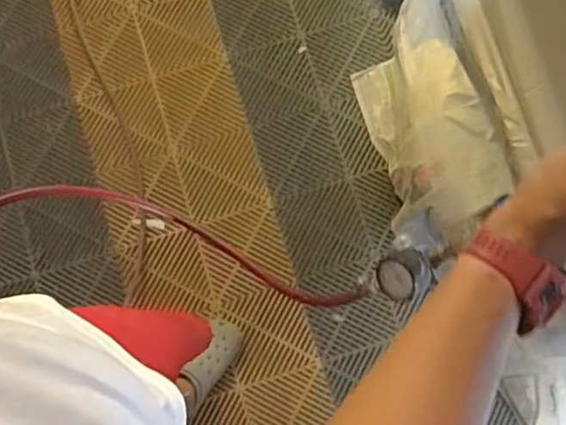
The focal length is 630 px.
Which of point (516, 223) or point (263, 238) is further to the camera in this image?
point (263, 238)

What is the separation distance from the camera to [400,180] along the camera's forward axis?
1.40 metres

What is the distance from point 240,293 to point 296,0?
0.77 m

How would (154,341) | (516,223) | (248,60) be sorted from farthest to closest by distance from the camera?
(248,60) → (154,341) → (516,223)

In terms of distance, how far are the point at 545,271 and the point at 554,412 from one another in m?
1.03

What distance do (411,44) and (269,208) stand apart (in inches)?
20.05

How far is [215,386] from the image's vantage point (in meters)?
1.44

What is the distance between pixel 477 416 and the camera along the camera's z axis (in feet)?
1.21

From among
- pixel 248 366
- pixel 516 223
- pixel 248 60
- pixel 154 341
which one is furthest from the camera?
pixel 248 60

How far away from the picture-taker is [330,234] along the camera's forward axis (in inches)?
59.79

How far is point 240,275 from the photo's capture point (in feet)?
4.96

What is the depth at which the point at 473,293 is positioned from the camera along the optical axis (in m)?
0.39

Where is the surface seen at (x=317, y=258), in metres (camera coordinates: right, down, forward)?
(0.083, 0.112, 1.516)

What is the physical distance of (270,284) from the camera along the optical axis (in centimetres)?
150.8

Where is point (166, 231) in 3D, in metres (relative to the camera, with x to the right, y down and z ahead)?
(-0.281, 0.047, 1.529)

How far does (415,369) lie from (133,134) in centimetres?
131.0

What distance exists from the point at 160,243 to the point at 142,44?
519 millimetres

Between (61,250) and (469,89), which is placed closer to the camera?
(469,89)

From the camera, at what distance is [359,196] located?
1.53m

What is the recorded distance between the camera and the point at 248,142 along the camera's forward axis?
156.5cm

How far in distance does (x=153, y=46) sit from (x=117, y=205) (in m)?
0.42

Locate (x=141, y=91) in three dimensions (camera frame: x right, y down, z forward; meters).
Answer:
(-0.357, -0.305, 1.587)

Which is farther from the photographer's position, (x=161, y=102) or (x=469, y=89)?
(x=161, y=102)
